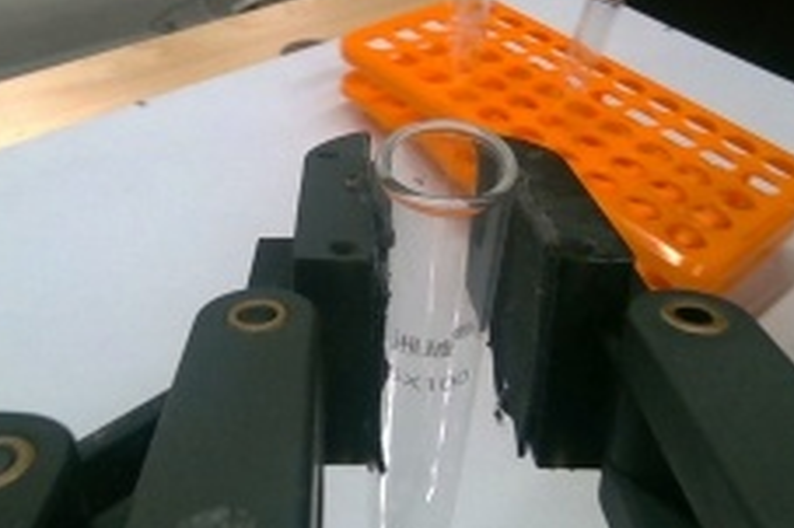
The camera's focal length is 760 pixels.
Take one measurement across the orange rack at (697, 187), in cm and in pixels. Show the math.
Real size ≈ 24.6 cm
Edge pixels: (362, 28), (773, 246)
Size in pixels = √((773 - 362)² + (246 - 28)²) = 465 px
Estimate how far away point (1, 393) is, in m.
0.291
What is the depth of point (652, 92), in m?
0.418
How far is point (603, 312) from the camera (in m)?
0.079
